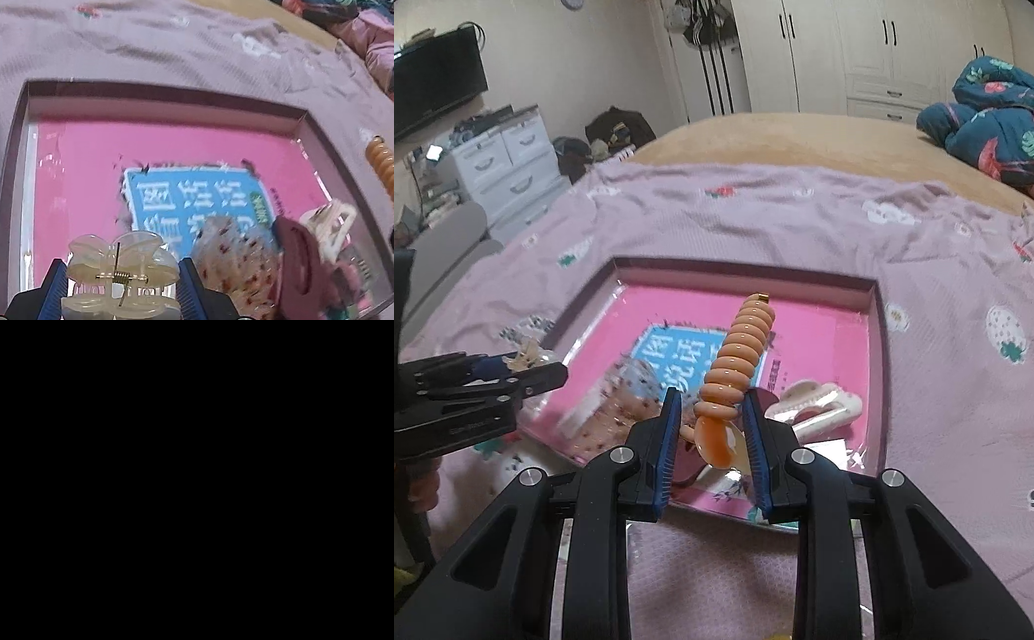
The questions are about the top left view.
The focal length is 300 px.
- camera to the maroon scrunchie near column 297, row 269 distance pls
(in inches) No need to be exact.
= 8
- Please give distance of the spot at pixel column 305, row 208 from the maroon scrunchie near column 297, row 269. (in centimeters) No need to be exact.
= 10
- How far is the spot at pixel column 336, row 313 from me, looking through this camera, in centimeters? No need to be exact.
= 20
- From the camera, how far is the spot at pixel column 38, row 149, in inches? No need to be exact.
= 8
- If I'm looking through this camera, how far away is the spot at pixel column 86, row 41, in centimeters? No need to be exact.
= 32
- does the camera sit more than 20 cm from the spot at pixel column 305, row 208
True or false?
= True.
